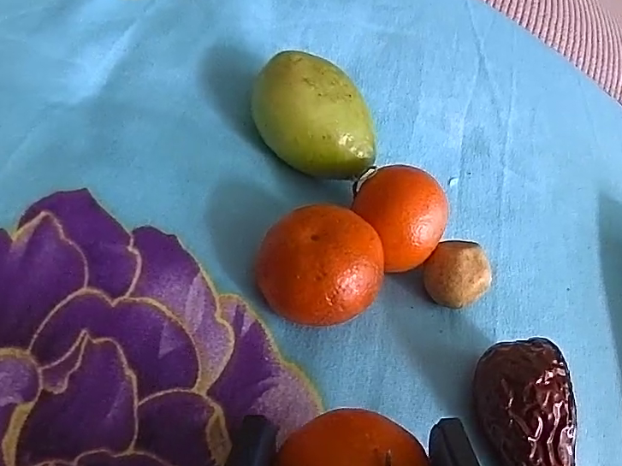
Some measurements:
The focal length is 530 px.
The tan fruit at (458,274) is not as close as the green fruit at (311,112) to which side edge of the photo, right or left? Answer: left
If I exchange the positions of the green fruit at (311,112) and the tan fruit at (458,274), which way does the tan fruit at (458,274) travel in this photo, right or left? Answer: left
